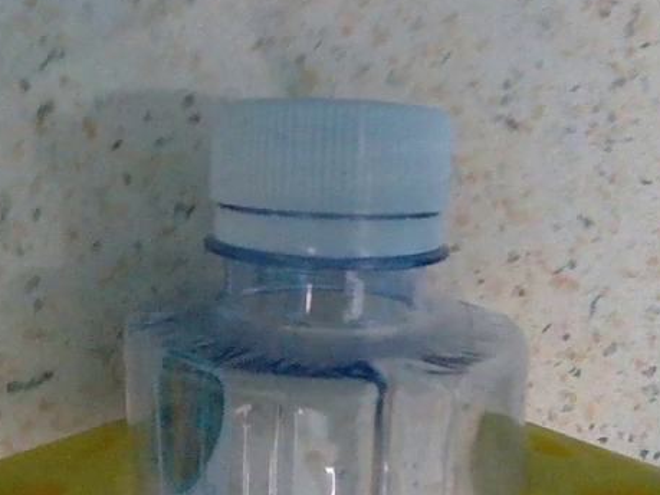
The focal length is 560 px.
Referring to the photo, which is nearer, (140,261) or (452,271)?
(140,261)

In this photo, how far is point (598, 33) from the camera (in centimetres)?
12.2

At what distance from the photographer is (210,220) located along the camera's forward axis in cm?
10.2

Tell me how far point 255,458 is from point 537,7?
10.3 centimetres

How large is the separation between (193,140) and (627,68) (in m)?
0.097

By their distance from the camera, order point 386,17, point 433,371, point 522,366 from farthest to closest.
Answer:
point 522,366 > point 386,17 > point 433,371

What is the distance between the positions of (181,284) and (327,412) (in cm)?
4.0

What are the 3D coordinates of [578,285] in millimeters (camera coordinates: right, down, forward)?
(57, 9, 131)

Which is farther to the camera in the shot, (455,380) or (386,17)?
(386,17)

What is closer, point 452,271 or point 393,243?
point 393,243

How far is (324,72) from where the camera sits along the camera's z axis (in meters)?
0.104

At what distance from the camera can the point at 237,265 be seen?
93 millimetres

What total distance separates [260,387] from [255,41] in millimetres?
61

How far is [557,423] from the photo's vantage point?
0.443 feet

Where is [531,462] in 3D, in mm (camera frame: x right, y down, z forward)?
(27, 28, 75)

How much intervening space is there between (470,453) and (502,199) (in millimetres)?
56

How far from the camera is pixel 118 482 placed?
73mm

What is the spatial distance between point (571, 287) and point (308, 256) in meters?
0.073

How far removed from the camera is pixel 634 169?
0.428 feet

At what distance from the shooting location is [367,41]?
0.347 feet

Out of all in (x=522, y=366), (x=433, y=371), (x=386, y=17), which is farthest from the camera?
(x=522, y=366)

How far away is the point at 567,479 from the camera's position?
7.0 cm

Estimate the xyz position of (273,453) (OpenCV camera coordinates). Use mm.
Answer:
(-8, 29, 77)
